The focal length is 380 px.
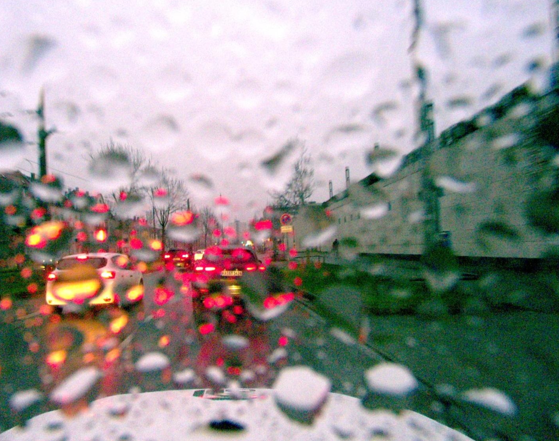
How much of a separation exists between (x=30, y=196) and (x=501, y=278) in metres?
18.6

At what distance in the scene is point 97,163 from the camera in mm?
22397

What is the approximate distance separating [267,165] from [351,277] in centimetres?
881

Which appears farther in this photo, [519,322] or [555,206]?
[555,206]

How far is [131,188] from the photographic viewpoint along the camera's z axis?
920 inches

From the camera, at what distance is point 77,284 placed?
7990 millimetres

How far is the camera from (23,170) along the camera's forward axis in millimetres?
15743

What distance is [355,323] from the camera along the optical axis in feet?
24.2

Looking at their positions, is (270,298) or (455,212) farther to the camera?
(455,212)

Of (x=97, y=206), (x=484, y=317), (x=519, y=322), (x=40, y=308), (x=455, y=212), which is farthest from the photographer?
(x=97, y=206)

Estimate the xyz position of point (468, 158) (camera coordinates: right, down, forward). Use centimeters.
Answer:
(821, -269, 1892)

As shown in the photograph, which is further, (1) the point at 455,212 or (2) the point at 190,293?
(1) the point at 455,212

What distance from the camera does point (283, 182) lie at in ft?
65.0

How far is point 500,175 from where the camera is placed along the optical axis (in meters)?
16.8

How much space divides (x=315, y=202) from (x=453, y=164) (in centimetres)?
671

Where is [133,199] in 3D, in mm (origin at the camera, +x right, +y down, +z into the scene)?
(-10167, -1448, 25136)

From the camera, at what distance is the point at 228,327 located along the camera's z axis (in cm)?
814

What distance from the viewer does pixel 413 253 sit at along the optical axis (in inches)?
977

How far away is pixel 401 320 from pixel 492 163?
12357mm

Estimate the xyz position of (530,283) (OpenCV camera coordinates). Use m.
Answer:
(6.54, 1.71, 11.38)

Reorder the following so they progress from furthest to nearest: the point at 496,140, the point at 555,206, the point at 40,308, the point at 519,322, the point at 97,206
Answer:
the point at 97,206
the point at 496,140
the point at 555,206
the point at 40,308
the point at 519,322

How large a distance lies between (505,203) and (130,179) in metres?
20.0

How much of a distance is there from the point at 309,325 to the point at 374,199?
25.5 m
